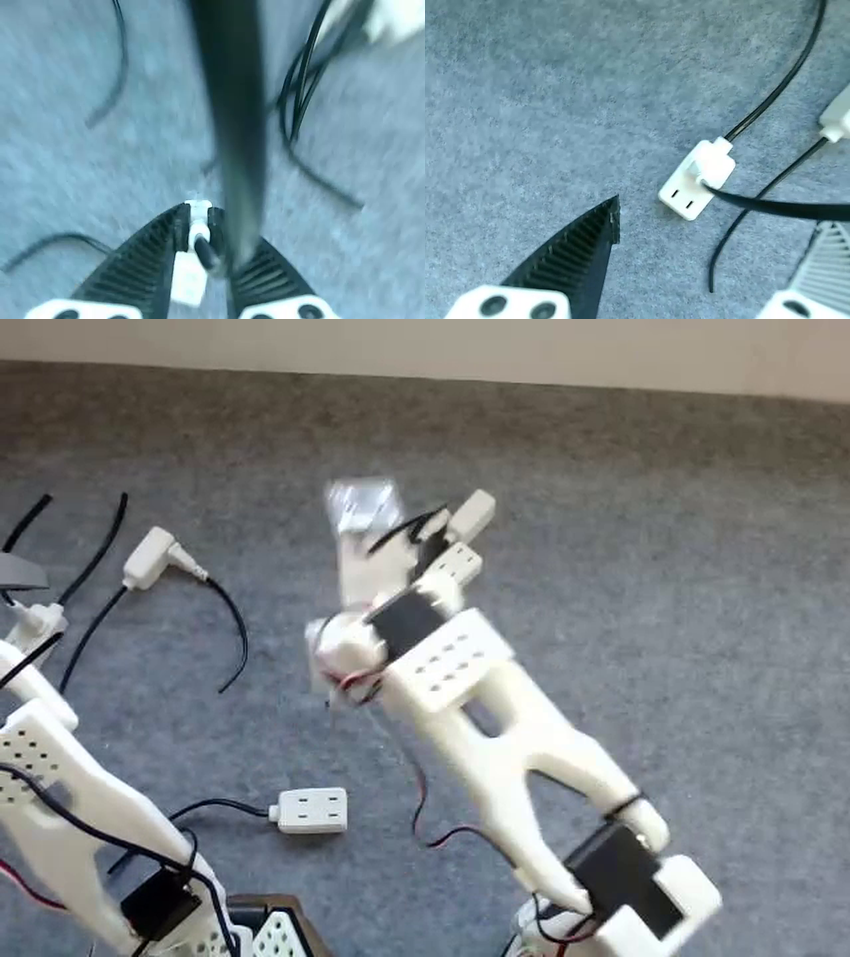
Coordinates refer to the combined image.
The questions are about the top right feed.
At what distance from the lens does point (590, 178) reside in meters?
0.23

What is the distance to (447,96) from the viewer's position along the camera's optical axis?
0.25 m

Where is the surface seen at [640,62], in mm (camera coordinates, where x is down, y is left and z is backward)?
(-69, -2, -214)

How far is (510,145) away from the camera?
240 millimetres

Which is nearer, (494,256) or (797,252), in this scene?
(797,252)

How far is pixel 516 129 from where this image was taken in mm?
238

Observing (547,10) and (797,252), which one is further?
(547,10)

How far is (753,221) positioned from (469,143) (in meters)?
0.23

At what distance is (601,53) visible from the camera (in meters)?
0.22

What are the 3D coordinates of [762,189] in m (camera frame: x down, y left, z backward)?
(0.020, -0.085, -0.203)

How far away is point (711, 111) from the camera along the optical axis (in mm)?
206

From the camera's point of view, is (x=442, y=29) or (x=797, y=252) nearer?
(x=797, y=252)

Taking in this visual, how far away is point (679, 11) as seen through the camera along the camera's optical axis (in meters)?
0.21

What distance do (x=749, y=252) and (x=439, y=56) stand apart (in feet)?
0.94

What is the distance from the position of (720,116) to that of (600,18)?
0.367 ft

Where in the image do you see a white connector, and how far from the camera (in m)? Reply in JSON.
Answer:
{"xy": [697, 180], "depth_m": 0.190}

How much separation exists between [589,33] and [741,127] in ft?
0.42

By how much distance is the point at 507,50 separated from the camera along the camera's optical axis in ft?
0.77
